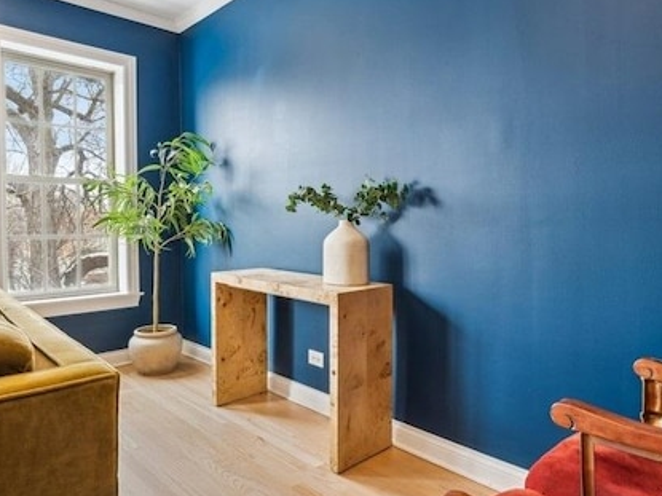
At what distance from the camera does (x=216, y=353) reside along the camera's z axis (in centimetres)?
290

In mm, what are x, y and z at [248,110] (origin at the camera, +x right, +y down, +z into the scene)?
(-560, -938, 3238)

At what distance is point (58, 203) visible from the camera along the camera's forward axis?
11.7 feet

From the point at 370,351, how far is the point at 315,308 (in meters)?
0.68

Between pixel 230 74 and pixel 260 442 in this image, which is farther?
pixel 230 74

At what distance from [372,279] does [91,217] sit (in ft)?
8.00

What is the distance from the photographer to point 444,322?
2.17 m

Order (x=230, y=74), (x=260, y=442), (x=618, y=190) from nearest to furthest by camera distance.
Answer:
1. (x=618, y=190)
2. (x=260, y=442)
3. (x=230, y=74)

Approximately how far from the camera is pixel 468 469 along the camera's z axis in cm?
208

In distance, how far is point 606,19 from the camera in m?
1.61

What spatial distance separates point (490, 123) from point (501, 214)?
1.26 ft

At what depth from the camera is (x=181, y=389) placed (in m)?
3.17

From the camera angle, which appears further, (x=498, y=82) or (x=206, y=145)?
(x=206, y=145)

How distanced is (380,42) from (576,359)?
5.61 ft

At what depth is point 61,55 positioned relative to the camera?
339cm

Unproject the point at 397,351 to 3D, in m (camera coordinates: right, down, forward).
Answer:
(0.33, 0.51, 2.37)

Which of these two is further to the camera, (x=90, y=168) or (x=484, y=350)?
(x=90, y=168)

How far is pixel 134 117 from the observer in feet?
12.2

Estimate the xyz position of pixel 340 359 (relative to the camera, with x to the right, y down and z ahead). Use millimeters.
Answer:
(45, 483, 2102)

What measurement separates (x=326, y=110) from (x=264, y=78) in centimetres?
68

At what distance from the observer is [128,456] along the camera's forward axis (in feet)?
7.57

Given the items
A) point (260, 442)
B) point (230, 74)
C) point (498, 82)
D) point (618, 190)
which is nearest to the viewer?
point (618, 190)

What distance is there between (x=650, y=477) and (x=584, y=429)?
0.23 metres
